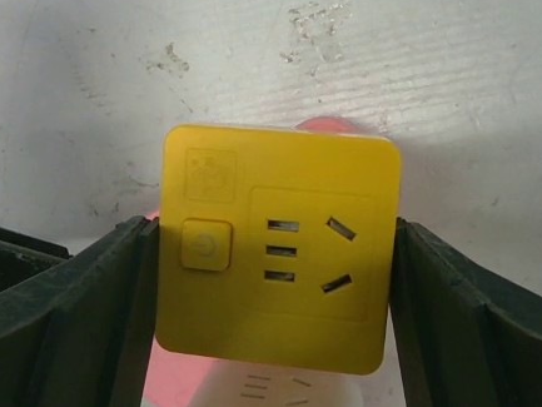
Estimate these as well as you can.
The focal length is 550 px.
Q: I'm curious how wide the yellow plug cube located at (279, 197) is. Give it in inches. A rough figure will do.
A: 2
